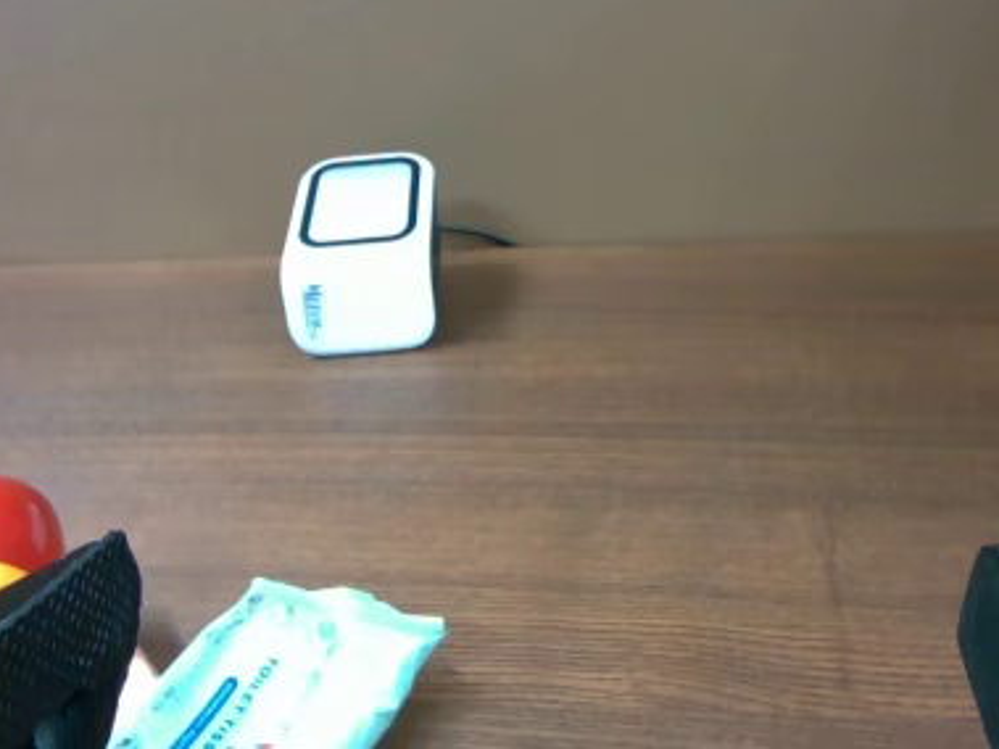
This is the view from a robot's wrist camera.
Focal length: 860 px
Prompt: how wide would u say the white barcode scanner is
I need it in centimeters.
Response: 9.2

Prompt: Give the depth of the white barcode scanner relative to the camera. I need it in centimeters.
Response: 50.8

